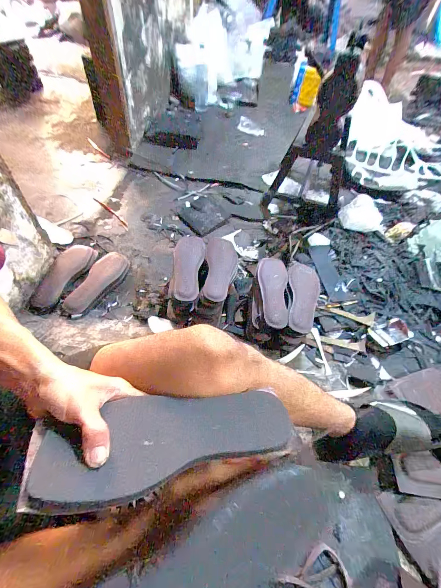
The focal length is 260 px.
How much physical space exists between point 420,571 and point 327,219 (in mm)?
994

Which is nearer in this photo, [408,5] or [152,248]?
[152,248]

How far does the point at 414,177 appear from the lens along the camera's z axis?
1334mm

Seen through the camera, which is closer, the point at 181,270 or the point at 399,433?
the point at 399,433

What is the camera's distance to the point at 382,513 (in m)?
0.494

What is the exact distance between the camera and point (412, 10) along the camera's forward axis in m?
1.432

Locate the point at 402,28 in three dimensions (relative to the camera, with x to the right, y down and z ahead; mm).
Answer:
(1078, -1578, 1535)

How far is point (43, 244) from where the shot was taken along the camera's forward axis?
0.773m

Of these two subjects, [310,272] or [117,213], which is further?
[117,213]

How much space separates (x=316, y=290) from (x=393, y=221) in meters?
0.688

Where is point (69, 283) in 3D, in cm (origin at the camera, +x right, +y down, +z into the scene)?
(-48.0, -3.3, 82.1)

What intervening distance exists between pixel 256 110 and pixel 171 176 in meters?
0.906

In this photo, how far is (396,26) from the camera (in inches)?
59.69

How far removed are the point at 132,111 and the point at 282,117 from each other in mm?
1162

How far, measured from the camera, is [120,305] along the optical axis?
0.799 m

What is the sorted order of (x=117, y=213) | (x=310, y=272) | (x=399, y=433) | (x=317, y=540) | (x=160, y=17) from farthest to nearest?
(x=160, y=17) → (x=117, y=213) → (x=310, y=272) → (x=399, y=433) → (x=317, y=540)

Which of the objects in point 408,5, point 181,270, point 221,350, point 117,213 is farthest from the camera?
point 408,5

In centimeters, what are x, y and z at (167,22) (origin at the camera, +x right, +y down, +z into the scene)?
(-37.6, -193.8, 185.0)

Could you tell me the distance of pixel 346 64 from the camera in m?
0.717

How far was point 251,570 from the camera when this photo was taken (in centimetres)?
42.8

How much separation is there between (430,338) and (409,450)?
0.365 m

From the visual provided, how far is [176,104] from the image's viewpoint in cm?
176.8

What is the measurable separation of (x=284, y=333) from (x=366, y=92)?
151.7cm
